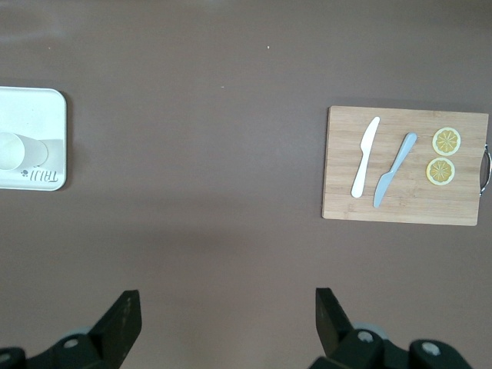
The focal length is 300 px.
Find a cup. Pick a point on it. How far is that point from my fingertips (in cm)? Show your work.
Where the fingertips would meet: pixel (228, 294), depth: about 16.4 cm
Cup: pixel (21, 151), depth: about 60.6 cm
Forward = object depth - fingertip depth = 60.6 - 16.4 = 44.2 cm
Right of the fingertips: about -45.6 cm
Down from the fingertips: about -12.9 cm
Distance = sqrt(forward^2 + right^2 + down^2) = sqrt(44.2^2 + (-45.6)^2 + (-12.9)^2) = 64.8 cm
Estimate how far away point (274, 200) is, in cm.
64.6
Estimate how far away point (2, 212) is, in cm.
66.5
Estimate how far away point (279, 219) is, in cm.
64.8
